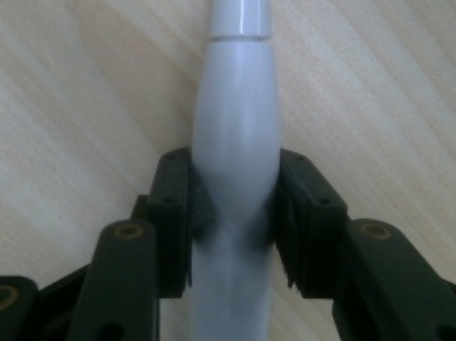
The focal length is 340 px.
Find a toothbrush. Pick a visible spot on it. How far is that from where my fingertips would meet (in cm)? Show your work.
Where the fingertips would meet: pixel (225, 178), depth ≈ 11.2 cm
Toothbrush: pixel (235, 151), depth ≈ 8.1 cm
Forward = object depth - fingertip depth = 8.1 - 11.2 = -3.1 cm
Right of the fingertips ≈ 0.0 cm
Down from the fingertips ≈ -0.9 cm
Distance = √(forward² + right² + down²) = √((-3.1)² + 0.0² + (-0.9)²) = 3.2 cm
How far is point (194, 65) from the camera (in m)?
0.10
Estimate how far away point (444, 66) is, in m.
0.10
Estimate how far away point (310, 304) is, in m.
0.13
